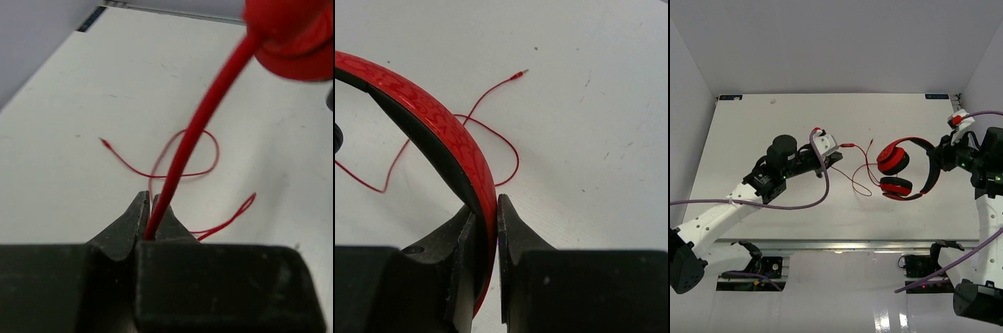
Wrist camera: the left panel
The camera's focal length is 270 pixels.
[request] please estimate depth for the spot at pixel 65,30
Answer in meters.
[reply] about 0.686 m
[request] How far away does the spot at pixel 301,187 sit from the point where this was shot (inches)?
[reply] about 16.1 in
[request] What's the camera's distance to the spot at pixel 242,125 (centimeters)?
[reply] about 47.9 cm
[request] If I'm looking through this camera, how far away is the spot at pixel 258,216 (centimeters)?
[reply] about 39.9 cm
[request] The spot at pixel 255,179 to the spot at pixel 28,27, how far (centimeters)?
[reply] about 58.1 cm
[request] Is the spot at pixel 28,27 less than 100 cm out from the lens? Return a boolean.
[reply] true
